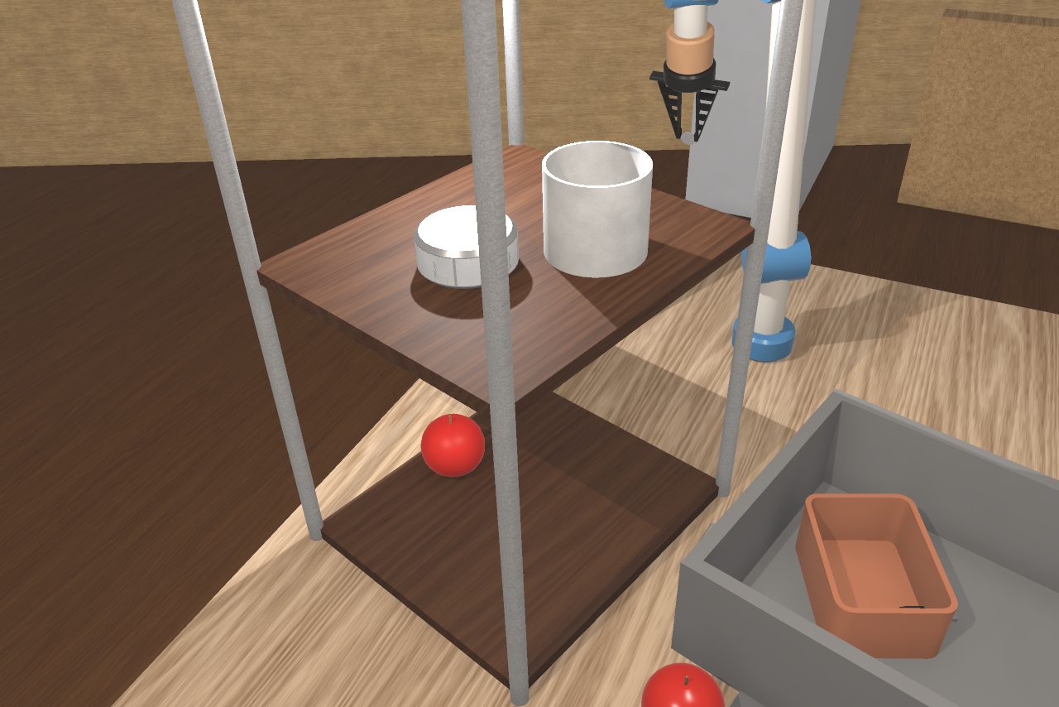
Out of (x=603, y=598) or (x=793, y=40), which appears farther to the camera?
(x=603, y=598)

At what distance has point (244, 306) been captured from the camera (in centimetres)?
247.7

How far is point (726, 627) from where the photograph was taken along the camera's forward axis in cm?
75.1

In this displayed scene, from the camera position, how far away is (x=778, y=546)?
0.91m

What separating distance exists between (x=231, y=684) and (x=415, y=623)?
0.568 feet

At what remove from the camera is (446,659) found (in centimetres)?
81.8

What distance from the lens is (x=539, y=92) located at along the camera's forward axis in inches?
122.88

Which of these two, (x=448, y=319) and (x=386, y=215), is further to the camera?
(x=386, y=215)

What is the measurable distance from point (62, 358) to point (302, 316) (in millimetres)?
616

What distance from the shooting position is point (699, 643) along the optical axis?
0.79 metres

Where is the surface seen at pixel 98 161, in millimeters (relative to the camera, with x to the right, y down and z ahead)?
(-1600, -713, 3278)

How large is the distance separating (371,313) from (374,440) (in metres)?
0.41

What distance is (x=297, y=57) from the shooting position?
3.05 metres

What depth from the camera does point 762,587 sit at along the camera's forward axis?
0.87 meters

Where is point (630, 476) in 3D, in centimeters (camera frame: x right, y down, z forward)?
(11.2, 13.7, 98.3)

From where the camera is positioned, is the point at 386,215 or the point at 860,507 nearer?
the point at 386,215

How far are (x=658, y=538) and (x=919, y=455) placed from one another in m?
0.27
